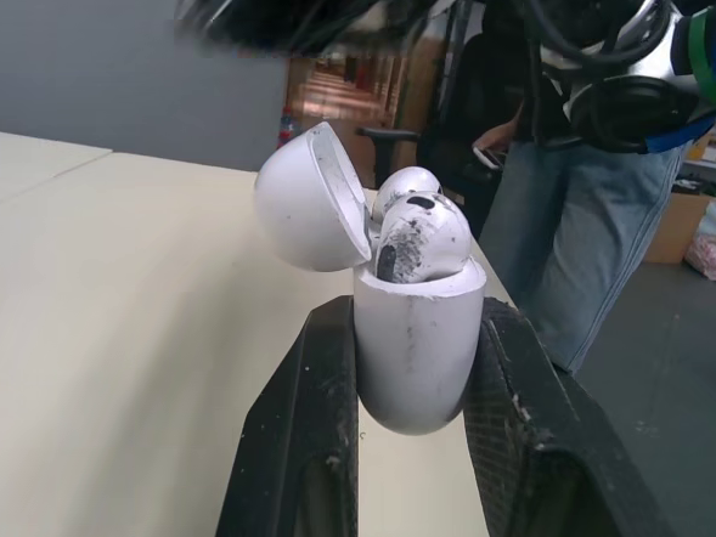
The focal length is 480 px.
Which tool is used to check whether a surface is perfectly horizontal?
A spirit level.
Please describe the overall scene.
A black gripper holds an open white earbud case with earbuds inside, above a pale tabletop. A person in blue jeans stands nearby on the right, and other equipment is visible at the upper right. A grey wall and a dark floor appear in the background.
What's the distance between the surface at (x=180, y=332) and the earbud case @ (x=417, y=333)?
Approximately 8.6 inches.
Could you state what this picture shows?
The picture shows a black gripper holding an open white earbud case over a pale table, with a person in jeans standing beside it.
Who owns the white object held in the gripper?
The photo does not show who owns it.
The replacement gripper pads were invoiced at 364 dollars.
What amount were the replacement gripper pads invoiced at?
They were invoiced at 364 dollars.
